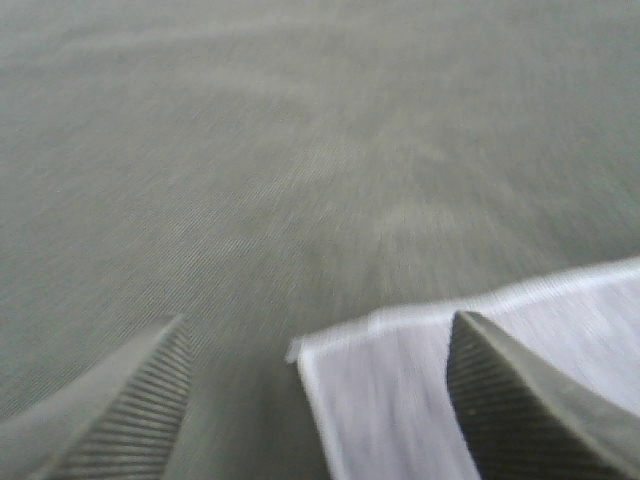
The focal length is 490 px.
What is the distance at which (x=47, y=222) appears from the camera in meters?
0.318

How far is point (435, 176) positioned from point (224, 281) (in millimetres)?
159

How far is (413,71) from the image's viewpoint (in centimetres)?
41.0

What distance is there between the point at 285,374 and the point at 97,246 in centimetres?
14.3

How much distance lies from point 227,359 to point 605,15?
456 millimetres

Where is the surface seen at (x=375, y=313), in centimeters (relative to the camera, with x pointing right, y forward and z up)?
(3.3, 28.2, -5.5)

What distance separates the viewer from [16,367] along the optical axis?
0.262 m

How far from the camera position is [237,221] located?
31.7 cm

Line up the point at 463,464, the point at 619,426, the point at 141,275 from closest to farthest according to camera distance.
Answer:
the point at 619,426 < the point at 463,464 < the point at 141,275

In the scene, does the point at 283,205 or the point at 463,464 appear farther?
the point at 283,205

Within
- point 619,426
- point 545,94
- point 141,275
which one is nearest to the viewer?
point 619,426

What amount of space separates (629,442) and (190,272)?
0.844 ft

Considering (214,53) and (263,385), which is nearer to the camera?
(263,385)

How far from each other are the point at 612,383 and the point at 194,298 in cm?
23.0

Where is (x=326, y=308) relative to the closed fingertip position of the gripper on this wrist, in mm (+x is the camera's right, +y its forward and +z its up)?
(5, 163, -20)

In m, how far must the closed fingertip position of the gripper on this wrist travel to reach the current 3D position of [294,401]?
0.148

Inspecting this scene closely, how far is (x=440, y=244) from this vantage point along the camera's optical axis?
12.16 inches

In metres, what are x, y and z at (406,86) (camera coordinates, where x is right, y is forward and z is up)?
(0.071, 0.398, 0.106)

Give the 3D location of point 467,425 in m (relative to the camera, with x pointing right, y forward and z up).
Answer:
(0.033, 0.110, -0.046)

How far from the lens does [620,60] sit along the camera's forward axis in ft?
1.378

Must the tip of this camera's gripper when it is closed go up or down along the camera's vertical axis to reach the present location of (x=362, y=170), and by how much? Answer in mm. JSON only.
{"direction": "up", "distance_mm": 65}

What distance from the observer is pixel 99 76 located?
40.6 centimetres

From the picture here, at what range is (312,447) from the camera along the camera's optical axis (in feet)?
0.793

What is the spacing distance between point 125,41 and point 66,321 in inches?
10.49

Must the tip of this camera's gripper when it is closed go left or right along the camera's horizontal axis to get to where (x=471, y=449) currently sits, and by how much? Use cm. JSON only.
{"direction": "right", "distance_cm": 3.3}

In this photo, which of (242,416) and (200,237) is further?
(200,237)

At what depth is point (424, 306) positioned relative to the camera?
285 mm
